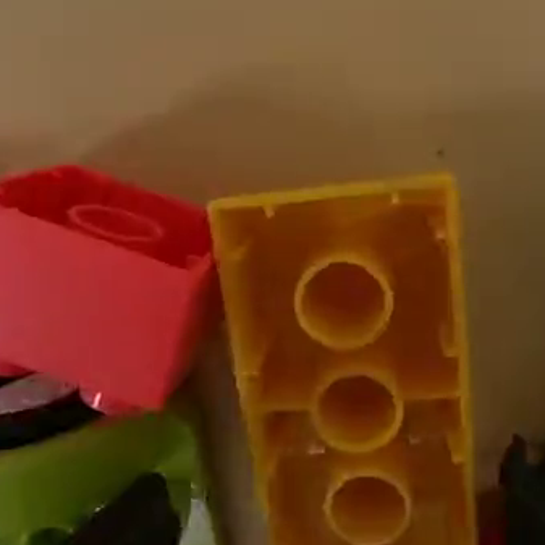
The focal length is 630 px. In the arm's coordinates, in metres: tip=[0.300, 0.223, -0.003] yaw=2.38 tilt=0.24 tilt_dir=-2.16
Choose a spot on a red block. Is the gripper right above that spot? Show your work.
Red block: pixel (73, 285)
Spot straight below the gripper: (338, 503)
Gap right in the picture ~ -0.032 m
Gap up in the picture ~ 0.036 m
Picture right, in the arm's axes = (cos(yaw), sin(yaw)) = (cos(2.38), sin(2.38)) = (-0.724, 0.690)
Picture up, in the arm's axes = (-sin(yaw), cos(yaw)) = (-0.690, -0.724)
Move = gap right * picture right + gap up * picture up = -0.032 * (-0.724, 0.690) + 0.036 * (-0.690, -0.724) = (-0.002, -0.048) m
New position = tip + move = (0.300, 0.223) + (-0.002, -0.048) = (0.298, 0.175) m
Distance to move = sqrt((-0.002)**2 + (-0.048)**2) = 0.048 m
Lined up (within 0.02 m)? 0.048 >= 0.02, so no
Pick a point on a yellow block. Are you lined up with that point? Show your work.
Yellow block: pixel (363, 397)
Spot straight below the gripper: (338, 503)
Gap right in the picture ~ 0.004 m
Gap up in the picture ~ 0.016 m
Picture right, in the arm's axes = (cos(yaw), sin(yaw)) = (cos(2.38), sin(2.38)) = (-0.724, 0.690)
Picture up, in the arm's axes = (-sin(yaw), cos(yaw)) = (-0.690, -0.724)
Move = gap right * picture right + gap up * picture up = 0.004 * (-0.724, 0.690) + 0.016 * (-0.690, -0.724) = (-0.014, -0.009) m
New position = tip + move = (0.300, 0.223) + (-0.014, -0.009) = (0.286, 0.214) m
Distance to move = sqrt((-0.014)**2 + (-0.009)**2) = 0.017 m
Lined up (within 0.02 m)? 0.017 < 0.02, so yes
